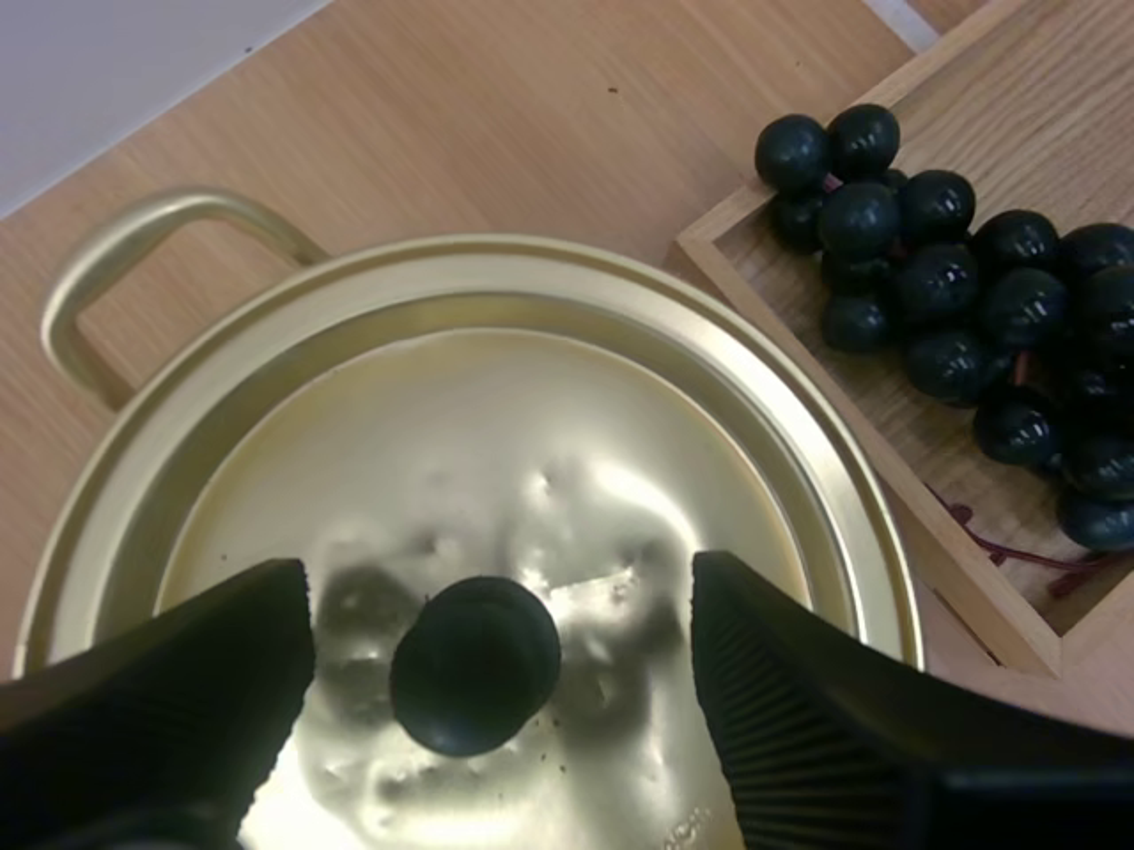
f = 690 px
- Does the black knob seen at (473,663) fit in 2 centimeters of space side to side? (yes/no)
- no
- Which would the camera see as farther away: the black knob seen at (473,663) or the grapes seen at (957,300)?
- the grapes
